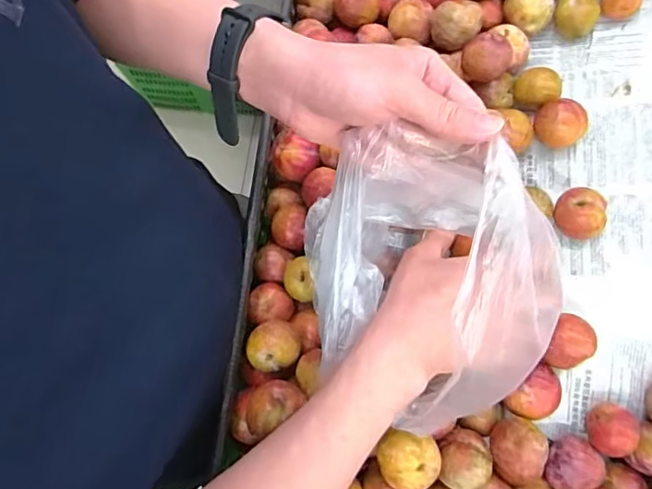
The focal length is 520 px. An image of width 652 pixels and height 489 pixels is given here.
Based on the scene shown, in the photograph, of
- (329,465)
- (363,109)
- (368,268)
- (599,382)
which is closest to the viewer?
(363,109)

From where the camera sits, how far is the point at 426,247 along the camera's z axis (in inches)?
16.27

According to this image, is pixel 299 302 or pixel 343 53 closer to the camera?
pixel 343 53

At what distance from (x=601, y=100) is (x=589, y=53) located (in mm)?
54

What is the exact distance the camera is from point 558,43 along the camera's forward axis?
53.2 cm

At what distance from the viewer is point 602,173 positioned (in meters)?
0.487

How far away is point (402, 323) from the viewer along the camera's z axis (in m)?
0.358

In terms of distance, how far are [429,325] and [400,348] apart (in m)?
0.026

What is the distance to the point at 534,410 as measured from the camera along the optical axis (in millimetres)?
435

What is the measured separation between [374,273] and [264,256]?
0.460ft

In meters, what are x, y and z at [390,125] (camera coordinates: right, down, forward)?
(0.037, -0.069, 0.301)

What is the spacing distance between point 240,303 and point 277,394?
0.262ft

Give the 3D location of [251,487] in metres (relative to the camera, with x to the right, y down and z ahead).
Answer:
(-0.046, 0.150, 0.329)

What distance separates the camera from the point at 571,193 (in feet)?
1.511

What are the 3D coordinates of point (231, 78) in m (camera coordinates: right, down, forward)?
(-0.059, -0.104, 0.324)

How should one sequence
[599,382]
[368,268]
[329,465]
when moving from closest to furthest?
1. [329,465]
2. [368,268]
3. [599,382]

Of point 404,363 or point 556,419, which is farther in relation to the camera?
point 556,419

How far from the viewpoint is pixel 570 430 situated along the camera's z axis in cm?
47.3

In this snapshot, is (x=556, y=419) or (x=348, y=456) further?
(x=556, y=419)

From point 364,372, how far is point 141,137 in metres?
0.202

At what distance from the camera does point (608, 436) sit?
0.436 meters

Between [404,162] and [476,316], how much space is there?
0.100m

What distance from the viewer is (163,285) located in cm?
30.5
